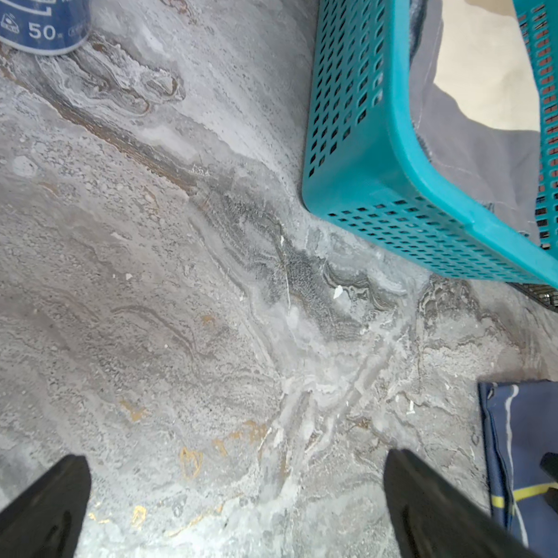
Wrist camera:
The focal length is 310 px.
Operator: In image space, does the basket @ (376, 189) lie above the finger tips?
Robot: yes
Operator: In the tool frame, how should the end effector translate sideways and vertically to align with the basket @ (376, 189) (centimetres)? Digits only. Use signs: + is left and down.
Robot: [-7.7, -5.3]
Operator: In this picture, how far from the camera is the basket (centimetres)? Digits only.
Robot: 17.4
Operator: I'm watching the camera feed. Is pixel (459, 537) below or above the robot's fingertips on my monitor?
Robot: below
